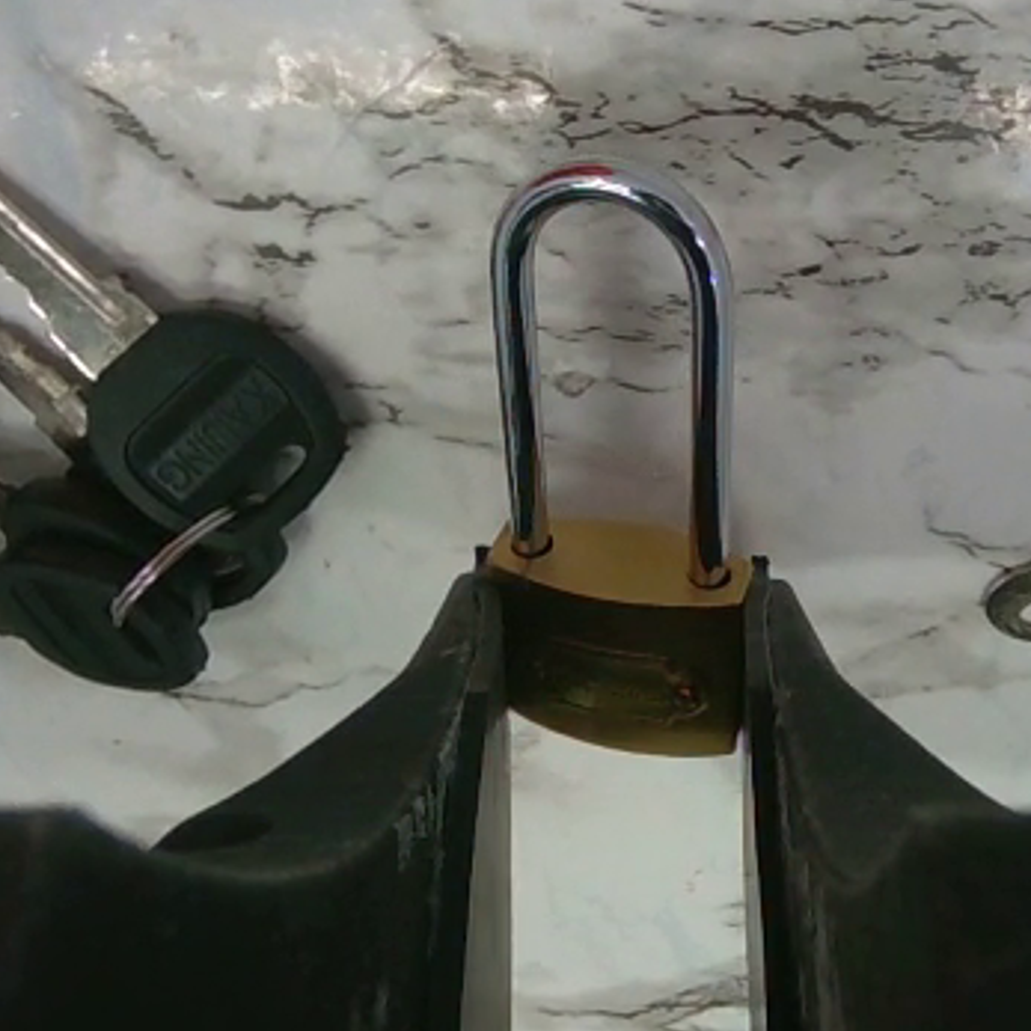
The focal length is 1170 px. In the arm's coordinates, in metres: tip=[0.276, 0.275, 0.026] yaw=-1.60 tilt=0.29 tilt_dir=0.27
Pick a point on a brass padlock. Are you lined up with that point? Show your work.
Brass padlock: pixel (619, 610)
Spot straight below the gripper: (643, 609)
Offset right in the image ≈ 0.000 m
Offset up in the image ≈ 0.013 m
Image right, in the arm's axes = (cos(yaw), sin(yaw)) = (cos(-1.60), sin(-1.60)) = (-0.029, -1.000)
Image up, in the arm's axes = (-sin(yaw), cos(yaw)) = (1.000, -0.029)
Move = offset right × image right + offset up × image up = 0.000 × (-0.029, -1.000) + 0.013 × (1.000, -0.029) = (0.013, 0.000) m
Target = tip + move = (0.276, 0.275) + (0.013, 0.000) = (0.289, 0.275) m
Distance to move = √(0.013² + 0.000²) = 0.013 m
Lined up (within 0.02 m)? 0.013 < 0.02, so yes
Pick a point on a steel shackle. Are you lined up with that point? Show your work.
Steel shackle: pixel (646, 194)
Spot straight below the gripper: (643, 609)
Offset right in the image ≈ 0.003 m
Offset up in the image ≈ 0.059 m
Image right, in the arm's axes = (cos(yaw), sin(yaw)) = (cos(-1.60), sin(-1.60)) = (-0.029, -1.000)
Image up, in the arm's axes = (-sin(yaw), cos(yaw)) = (1.000, -0.029)
Move = offset right × image right + offset up × image up = 0.003 × (-0.029, -1.000) + 0.059 × (1.000, -0.029) = (0.059, -0.005) m
Target = tip + move = (0.276, 0.275) + (0.059, -0.005) = (0.335, 0.270) m
Distance to move = √(0.059² + (-0.005)²) = 0.059 m
Lined up (within 0.02 m)? 0.059 ≥ 0.02, so no
